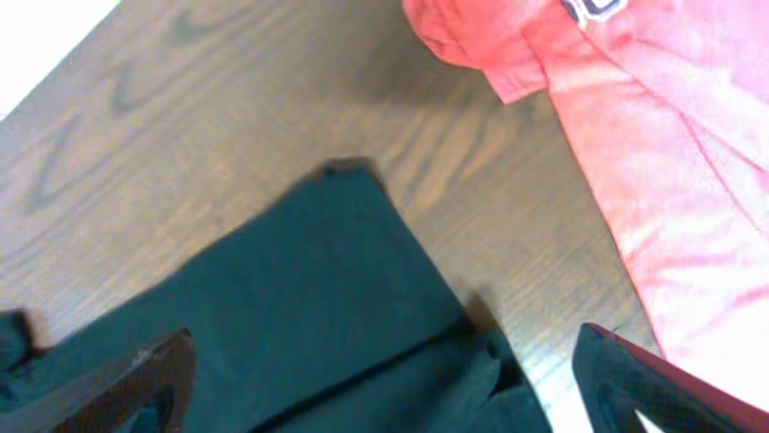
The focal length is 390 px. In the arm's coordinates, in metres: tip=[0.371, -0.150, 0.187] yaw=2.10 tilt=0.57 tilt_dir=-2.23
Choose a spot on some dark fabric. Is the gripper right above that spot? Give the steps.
Dark fabric: pixel (340, 348)
Spot straight below the gripper: (444, 286)
Offset right in the image ≈ -0.081 m
Offset up in the image ≈ -0.050 m
Image right, in the arm's axes = (cos(yaw), sin(yaw)) = (cos(2.10), sin(2.10)) = (-0.505, 0.863)
Image up, in the arm's axes = (-sin(yaw), cos(yaw)) = (-0.863, -0.505)
Move = offset right × image right + offset up × image up = -0.081 × (-0.505, 0.863) + (-0.050) × (-0.863, -0.505) = (0.084, -0.045) m
Target = tip + move = (0.371, -0.150) + (0.084, -0.045) = (0.455, -0.195) m
Length of the move = √(0.084² + (-0.045)²) = 0.095 m
Lined up (within 0.02 m)? 0.095 ≥ 0.02, so no
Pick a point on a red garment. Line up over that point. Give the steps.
Red garment: pixel (653, 77)
Spot straight below the gripper: (444, 286)
Offset right in the image ≈ 0.140 m
Offset up in the image ≈ 0.142 m
Image right, in the arm's axes = (cos(yaw), sin(yaw)) = (cos(2.10), sin(2.10)) = (-0.505, 0.863)
Image up, in the arm's axes = (-sin(yaw), cos(yaw)) = (-0.863, -0.505)
Move = offset right × image right + offset up × image up = 0.140 × (-0.505, 0.863) + 0.142 × (-0.863, -0.505) = (-0.193, 0.049) m
Target = tip + move = (0.371, -0.150) + (-0.193, 0.049) = (0.178, -0.101) m
Length of the move = √((-0.193)² + 0.049²) = 0.199 m
Lined up before the move (within 0.02 m)? 0.199 ≥ 0.02, so no
